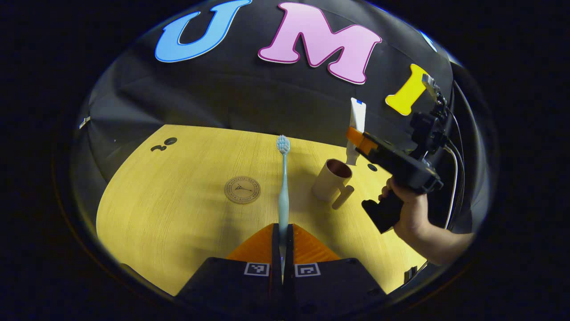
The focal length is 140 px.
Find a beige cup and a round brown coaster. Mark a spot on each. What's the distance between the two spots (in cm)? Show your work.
Beige cup: pixel (329, 188), depth: about 32.6 cm
Round brown coaster: pixel (242, 188), depth: about 33.5 cm
Offset in the image plane: about 21.2 cm
Depth offset = 33.5 - 32.6 = 0.9 cm
Distance = sqrt(offset in the image plane^2 + depth offset^2) = sqrt(21.2^2 + 0.9^2) = 21.2 cm
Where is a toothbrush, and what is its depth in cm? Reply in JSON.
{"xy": [283, 144], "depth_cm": 16.2}
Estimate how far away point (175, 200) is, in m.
0.249
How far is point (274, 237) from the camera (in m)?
0.107
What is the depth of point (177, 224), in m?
0.206
